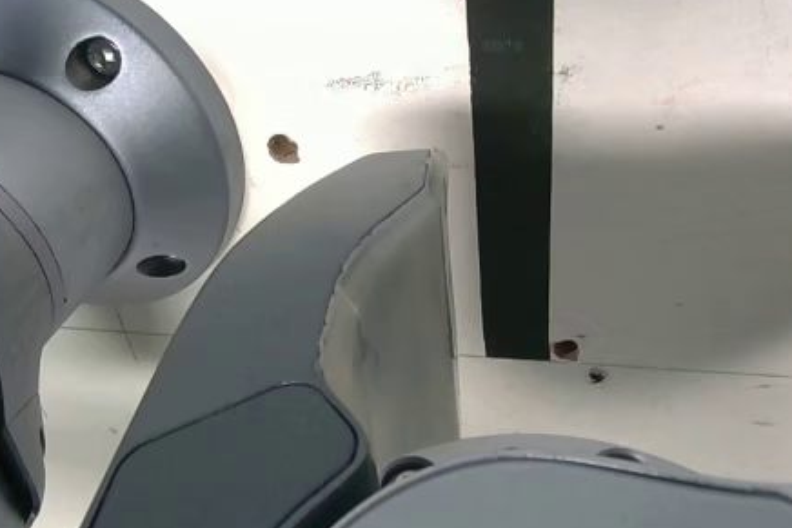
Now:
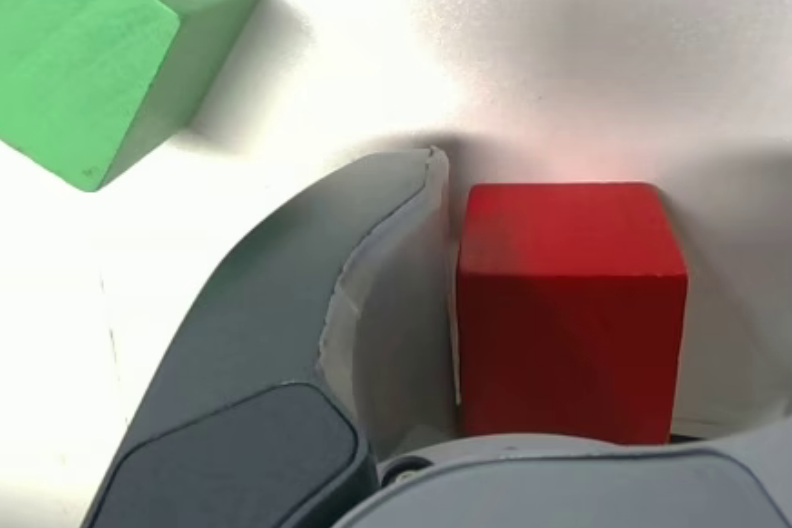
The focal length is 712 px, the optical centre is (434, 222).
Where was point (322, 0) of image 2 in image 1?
out of view
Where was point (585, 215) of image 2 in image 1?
out of view
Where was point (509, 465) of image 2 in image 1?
on the gripper
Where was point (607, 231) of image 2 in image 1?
out of view
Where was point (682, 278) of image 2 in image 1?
out of view
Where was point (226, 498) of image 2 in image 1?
on the gripper
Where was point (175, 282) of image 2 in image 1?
out of view
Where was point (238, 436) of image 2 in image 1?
on the gripper
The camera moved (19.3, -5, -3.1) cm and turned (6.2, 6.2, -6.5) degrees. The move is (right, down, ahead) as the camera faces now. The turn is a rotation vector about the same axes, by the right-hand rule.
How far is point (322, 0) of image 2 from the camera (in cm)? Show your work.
Same point in image 1: out of view, so can't triangulate
Estimated depth ≈ 14.6 cm
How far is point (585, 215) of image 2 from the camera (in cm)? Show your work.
Same point in image 1: out of view, so can't triangulate
Estimated depth ≈ 13.9 cm
